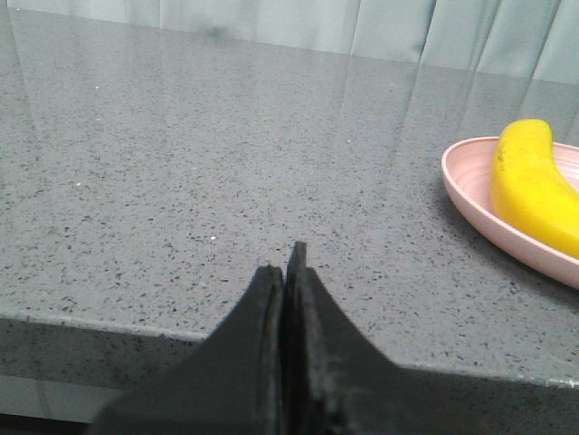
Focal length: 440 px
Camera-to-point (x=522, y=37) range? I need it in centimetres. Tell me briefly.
71.8 cm.
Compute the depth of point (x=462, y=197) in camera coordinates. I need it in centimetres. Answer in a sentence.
The camera is 26.5 cm from point (x=462, y=197).
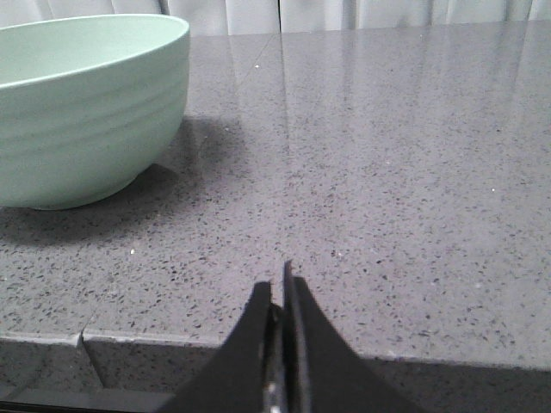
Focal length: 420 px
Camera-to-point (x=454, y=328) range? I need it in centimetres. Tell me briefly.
17.8 cm.
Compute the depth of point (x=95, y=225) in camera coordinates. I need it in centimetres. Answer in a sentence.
The camera is 26.3 cm from point (x=95, y=225).
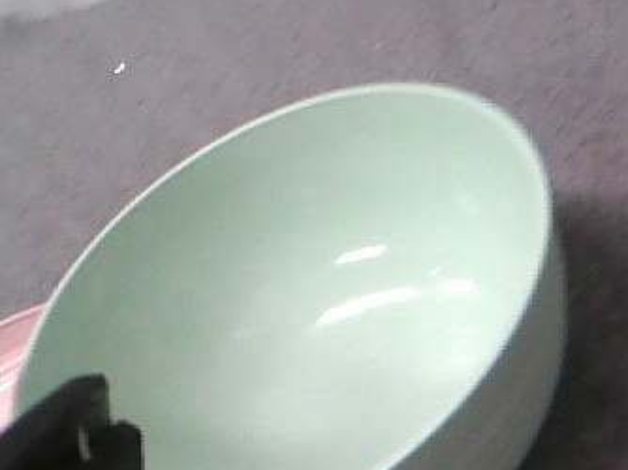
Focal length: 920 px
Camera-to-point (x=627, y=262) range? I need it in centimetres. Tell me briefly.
37.2 cm.
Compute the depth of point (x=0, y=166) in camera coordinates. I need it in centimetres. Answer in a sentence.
The camera is 72.5 cm from point (x=0, y=166).
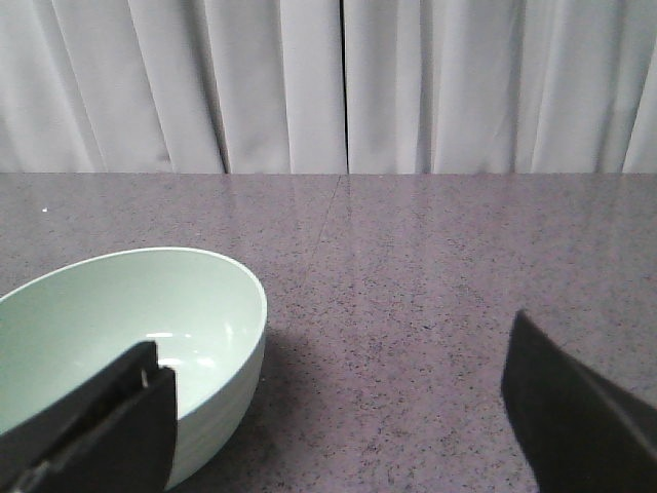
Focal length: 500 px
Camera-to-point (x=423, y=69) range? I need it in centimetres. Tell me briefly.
68.0 cm.
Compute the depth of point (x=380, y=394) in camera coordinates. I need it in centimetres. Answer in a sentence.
The camera is 38.4 cm from point (x=380, y=394).
